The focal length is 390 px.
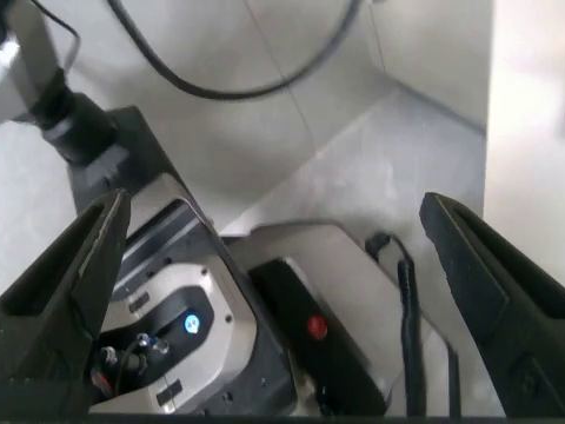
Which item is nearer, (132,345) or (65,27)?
(132,345)

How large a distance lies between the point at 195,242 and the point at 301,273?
25.3cm

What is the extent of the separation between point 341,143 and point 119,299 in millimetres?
805

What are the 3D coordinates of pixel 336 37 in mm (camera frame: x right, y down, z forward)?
(114, -380, 845)

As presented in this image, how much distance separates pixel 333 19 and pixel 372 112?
0.319m

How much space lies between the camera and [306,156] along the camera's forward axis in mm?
1053

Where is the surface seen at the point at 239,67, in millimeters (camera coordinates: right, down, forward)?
(-90, -297, 785)

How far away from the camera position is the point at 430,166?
94.0 centimetres

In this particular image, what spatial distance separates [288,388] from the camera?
320 millimetres

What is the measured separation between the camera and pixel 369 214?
99.9 centimetres

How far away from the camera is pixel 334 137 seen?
3.457ft

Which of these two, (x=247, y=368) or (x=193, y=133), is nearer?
(x=247, y=368)

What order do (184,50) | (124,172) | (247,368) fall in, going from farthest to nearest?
(184,50) → (124,172) → (247,368)

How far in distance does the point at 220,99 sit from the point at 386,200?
47.6 centimetres

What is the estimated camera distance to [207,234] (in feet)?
1.406

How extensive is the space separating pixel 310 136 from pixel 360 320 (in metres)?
0.561

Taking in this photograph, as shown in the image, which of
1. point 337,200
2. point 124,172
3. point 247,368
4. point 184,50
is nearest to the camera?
point 247,368

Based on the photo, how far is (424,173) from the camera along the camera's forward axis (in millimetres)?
938

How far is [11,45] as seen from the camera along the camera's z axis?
1.181ft

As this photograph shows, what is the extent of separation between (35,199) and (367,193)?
30.20 inches

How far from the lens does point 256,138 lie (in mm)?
934

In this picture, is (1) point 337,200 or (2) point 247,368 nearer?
(2) point 247,368

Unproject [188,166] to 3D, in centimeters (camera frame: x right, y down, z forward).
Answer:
(-22.6, -10.9, 90.9)
